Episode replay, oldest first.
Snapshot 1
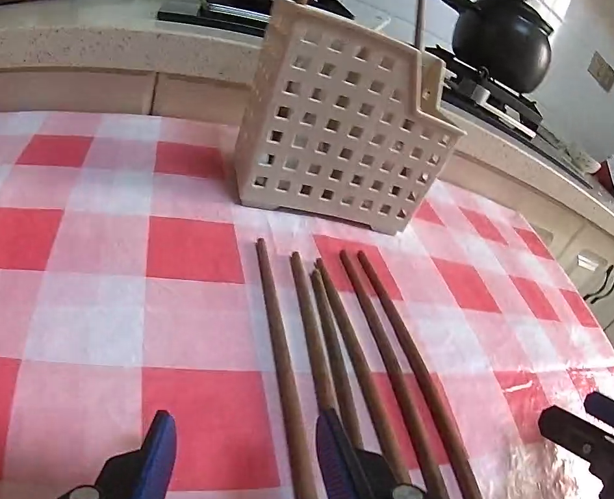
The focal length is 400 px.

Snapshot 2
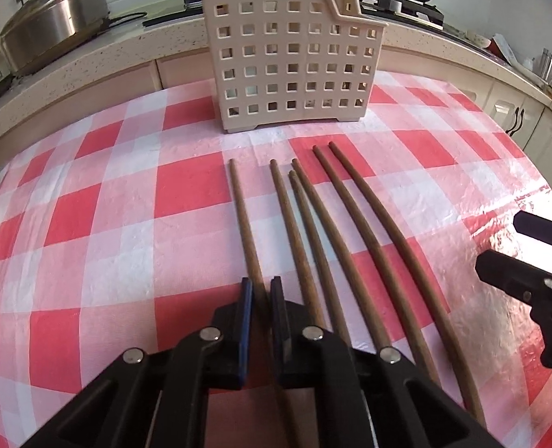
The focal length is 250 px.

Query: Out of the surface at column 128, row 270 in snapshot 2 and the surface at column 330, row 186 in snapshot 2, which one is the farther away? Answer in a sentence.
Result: The surface at column 330, row 186 in snapshot 2, it's more distant.
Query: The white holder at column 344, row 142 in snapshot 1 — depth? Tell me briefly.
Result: Estimated at 27.0 centimeters.
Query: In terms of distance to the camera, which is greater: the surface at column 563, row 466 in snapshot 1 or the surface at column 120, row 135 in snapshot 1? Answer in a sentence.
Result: The farther one is the surface at column 120, row 135 in snapshot 1.
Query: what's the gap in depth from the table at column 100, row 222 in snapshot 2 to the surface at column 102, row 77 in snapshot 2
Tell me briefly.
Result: Looks like 5.7 centimeters.
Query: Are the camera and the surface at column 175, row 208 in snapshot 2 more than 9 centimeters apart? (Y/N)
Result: Y
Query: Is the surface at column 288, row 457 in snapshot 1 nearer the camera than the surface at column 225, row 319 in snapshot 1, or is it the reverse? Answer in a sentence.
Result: The surface at column 288, row 457 in snapshot 1 is in front.
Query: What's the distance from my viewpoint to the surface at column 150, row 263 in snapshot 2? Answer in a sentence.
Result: Its depth is about 14.0 centimeters.
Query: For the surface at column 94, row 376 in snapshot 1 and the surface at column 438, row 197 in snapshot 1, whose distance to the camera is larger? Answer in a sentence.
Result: The surface at column 438, row 197 in snapshot 1 is farther.
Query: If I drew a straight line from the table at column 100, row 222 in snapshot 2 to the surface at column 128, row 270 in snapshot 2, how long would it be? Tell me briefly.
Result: Straight line: 5.5 centimeters.
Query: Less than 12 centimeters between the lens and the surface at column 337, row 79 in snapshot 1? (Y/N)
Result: N
